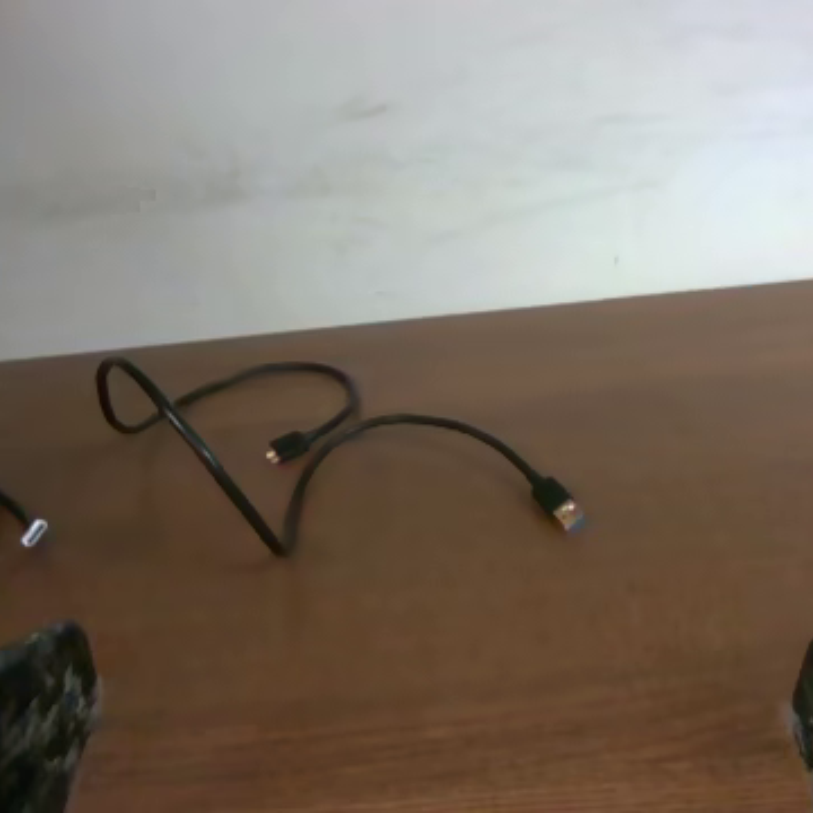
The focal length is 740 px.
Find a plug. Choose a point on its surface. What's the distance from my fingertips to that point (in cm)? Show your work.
Where the fingertips would meet: at (454, 667), depth ≈ 9.5 cm
Plug: at (552, 495), depth ≈ 38.6 cm
Ahead = object depth - fingertip depth = 38.6 - 9.5 = 29.1 cm
Right of the fingertips ≈ 4.9 cm
Down from the fingertips ≈ 1.2 cm
Straight-line distance = sqrt(ahead^2 + right^2 + down^2) = sqrt(29.1^2 + 4.9^2 + 1.2^2) = 29.5 cm
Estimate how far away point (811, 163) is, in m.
0.574
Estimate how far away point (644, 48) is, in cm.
52.8
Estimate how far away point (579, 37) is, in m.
0.523
